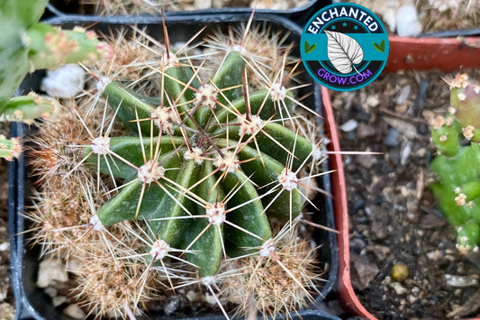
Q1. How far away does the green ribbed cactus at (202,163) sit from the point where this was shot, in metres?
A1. About 0.134 m.

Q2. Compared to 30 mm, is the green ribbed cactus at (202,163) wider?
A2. Yes.

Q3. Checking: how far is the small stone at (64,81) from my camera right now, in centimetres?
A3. About 16.4 cm.

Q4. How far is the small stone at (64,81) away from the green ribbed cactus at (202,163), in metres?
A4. About 0.053 m.

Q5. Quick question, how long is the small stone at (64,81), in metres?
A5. About 0.012 m.

